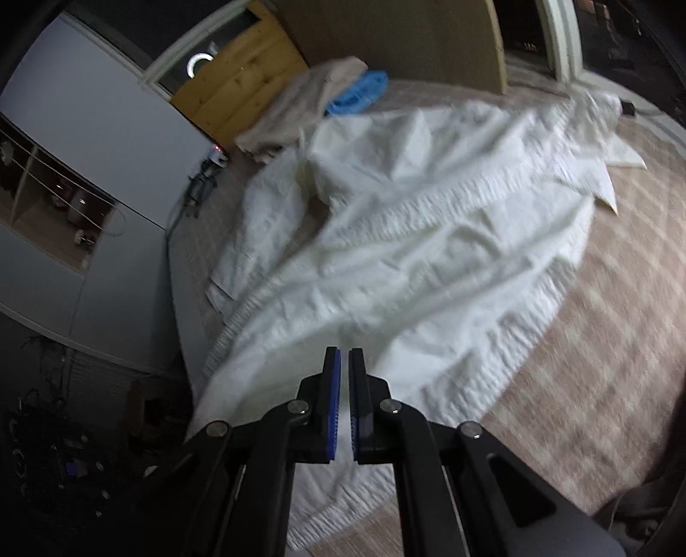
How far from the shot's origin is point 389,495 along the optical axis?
0.488ft

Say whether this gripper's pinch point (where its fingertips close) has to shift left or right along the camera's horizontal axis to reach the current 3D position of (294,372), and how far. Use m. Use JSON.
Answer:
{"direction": "left", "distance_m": 0.041}

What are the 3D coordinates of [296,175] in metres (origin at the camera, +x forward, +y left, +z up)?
(0.297, 0.055, 0.131)

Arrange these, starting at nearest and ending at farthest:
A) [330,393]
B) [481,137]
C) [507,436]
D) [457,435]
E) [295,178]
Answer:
1. [457,435]
2. [330,393]
3. [507,436]
4. [481,137]
5. [295,178]

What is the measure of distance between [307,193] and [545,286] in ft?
0.86

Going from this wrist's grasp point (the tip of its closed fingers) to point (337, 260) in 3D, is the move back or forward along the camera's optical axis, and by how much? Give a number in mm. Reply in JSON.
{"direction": "forward", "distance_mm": 88}

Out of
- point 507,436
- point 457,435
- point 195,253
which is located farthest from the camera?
point 195,253

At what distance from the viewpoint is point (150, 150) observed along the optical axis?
1.600 ft

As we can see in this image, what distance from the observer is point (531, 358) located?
0.469ft

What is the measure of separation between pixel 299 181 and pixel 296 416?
0.912 ft

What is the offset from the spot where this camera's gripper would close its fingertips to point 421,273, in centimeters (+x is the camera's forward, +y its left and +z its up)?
(7.0, -6.1, 4.5)

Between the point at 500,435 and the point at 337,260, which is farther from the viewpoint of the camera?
the point at 337,260

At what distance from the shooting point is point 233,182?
51.1 cm

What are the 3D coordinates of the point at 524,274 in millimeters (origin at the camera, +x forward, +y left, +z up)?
(158, -132, 7)

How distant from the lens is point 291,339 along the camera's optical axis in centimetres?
22.2

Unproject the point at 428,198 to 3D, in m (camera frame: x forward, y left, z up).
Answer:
(0.201, -0.072, 0.070)

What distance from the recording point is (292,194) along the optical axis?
30.0cm

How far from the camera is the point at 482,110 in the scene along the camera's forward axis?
0.23 meters

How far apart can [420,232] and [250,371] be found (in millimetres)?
190

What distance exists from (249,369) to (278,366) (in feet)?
0.09

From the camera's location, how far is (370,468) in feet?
0.54

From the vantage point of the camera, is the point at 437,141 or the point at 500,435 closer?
the point at 500,435

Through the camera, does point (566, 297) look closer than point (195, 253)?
Yes

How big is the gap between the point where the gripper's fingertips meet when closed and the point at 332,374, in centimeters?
3.4

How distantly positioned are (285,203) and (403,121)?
0.17 metres

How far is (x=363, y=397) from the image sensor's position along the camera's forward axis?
8.4 centimetres

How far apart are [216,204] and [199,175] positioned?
0.16 m
